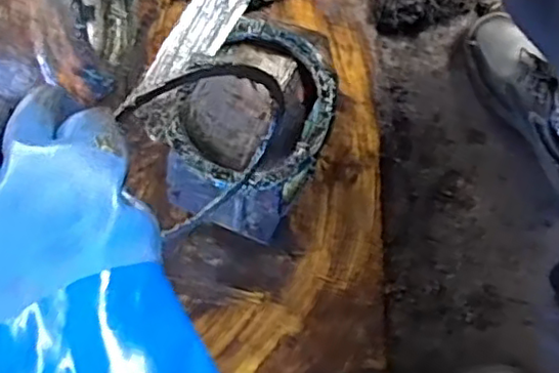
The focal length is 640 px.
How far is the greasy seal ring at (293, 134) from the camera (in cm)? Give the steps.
Edge pixels: (296, 29), (230, 178)
Real size ≈ 14.5 cm
Size in the image = √((296 - 230)² + (178 - 29)²) = 163 px
Depth = focal length · real size / size in the image = 640 · 14.5 / 163 = 56.9 cm
